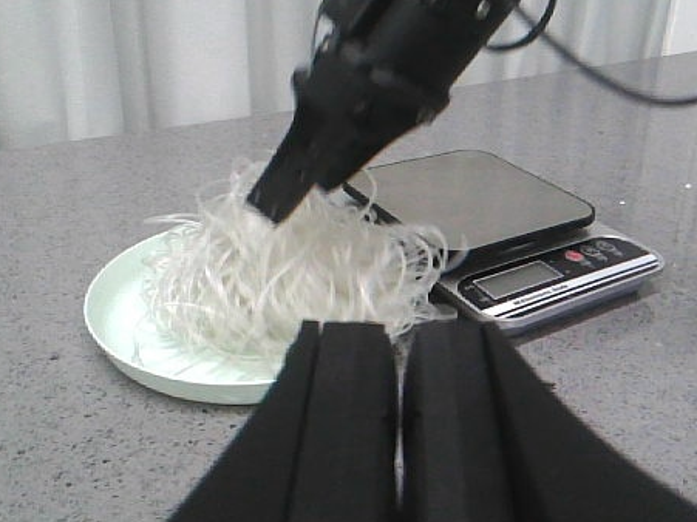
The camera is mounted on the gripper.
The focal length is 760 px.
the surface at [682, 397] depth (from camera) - 386 mm
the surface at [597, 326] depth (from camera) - 443 mm
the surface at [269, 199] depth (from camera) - 339 mm
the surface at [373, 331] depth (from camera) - 110 mm
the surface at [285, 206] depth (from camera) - 340 mm
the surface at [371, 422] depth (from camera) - 90 mm
